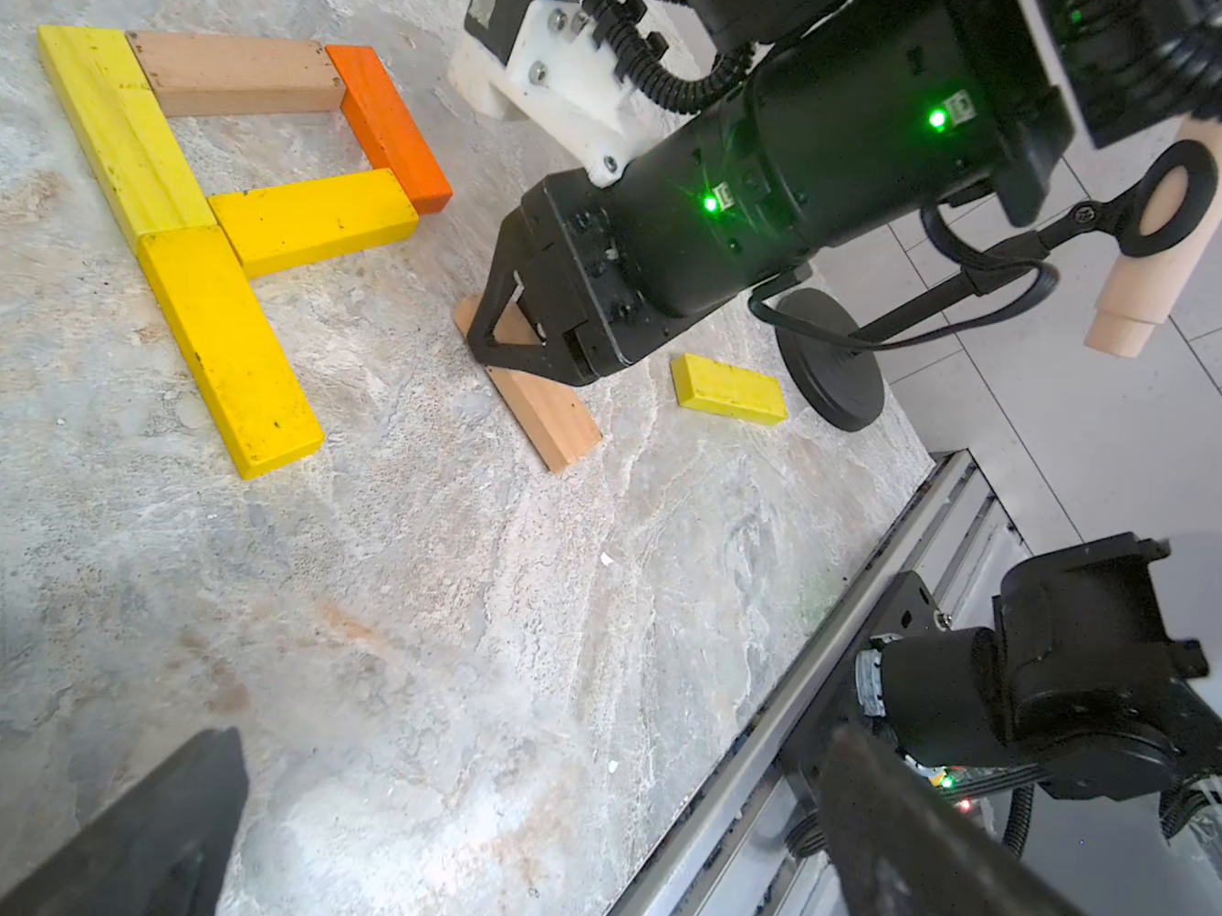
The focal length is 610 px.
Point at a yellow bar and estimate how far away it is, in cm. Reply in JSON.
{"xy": [729, 390], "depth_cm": 38.4}
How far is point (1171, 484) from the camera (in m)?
0.508
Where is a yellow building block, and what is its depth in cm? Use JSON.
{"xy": [132, 151], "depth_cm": 23.2}
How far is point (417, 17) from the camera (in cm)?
37.9
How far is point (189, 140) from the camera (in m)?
0.262
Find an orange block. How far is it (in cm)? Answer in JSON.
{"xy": [394, 143], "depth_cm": 30.6}
